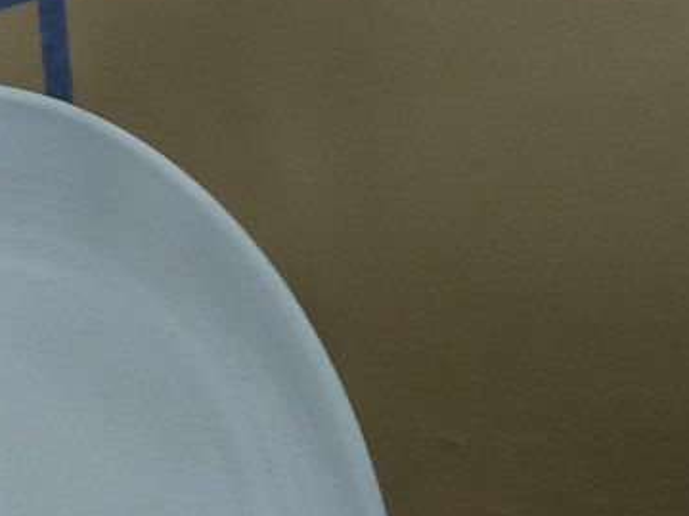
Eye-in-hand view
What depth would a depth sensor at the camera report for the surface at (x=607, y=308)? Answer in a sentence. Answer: The camera is separated from the surface at (x=607, y=308) by 23.6 cm.
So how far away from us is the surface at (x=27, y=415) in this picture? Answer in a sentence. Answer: The surface at (x=27, y=415) sits 19.9 cm from the camera.
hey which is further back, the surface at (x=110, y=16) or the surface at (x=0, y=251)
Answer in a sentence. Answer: Of the surface at (x=110, y=16) and the surface at (x=0, y=251), the camera is farther from the surface at (x=110, y=16).
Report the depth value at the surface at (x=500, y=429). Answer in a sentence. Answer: In this image, the depth of the surface at (x=500, y=429) is roughly 23.9 cm.
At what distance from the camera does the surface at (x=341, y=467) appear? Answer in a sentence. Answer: The distance between the lens and the surface at (x=341, y=467) is 18.0 cm.
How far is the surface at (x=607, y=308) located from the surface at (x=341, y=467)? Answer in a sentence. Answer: distance from the surface at (x=607, y=308) to the surface at (x=341, y=467) is roughly 9.3 cm
